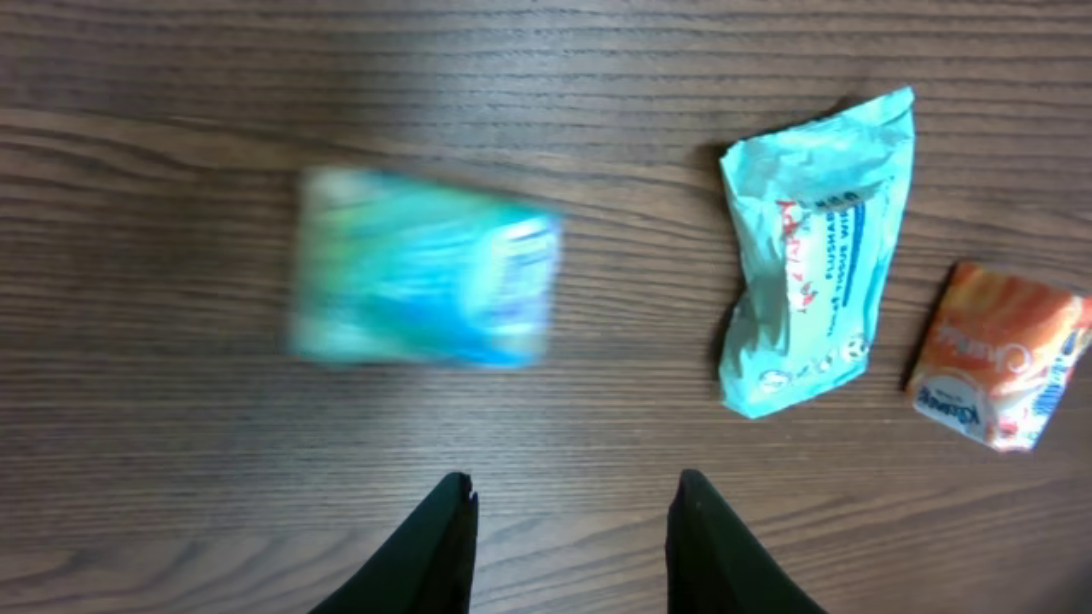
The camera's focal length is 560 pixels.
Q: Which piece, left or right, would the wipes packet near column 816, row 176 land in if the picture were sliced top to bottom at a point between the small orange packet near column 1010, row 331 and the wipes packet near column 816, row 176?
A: left
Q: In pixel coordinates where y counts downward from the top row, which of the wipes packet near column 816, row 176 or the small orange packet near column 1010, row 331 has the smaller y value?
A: the wipes packet
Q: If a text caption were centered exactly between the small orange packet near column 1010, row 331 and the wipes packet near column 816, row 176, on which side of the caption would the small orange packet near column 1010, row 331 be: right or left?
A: right
